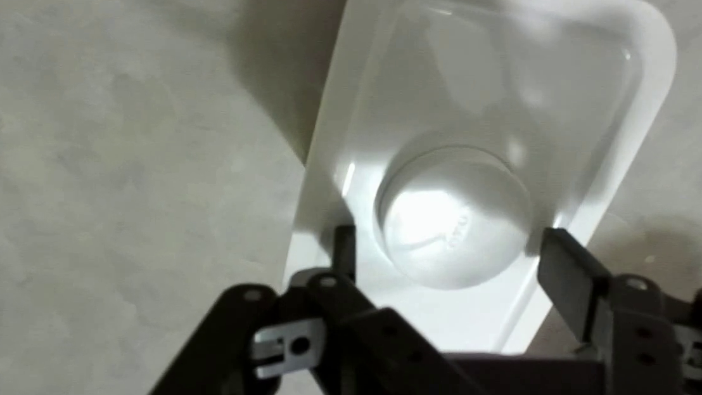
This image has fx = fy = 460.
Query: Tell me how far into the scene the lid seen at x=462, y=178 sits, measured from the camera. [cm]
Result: 15.2 cm.
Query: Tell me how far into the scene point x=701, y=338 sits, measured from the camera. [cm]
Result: 10.9 cm.
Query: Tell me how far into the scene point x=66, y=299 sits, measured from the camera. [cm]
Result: 37.5 cm.
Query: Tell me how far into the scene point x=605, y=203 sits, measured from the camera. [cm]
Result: 16.1 cm.
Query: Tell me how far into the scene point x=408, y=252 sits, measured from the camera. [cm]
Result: 16.0 cm.
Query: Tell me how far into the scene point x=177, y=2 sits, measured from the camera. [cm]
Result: 27.8 cm.
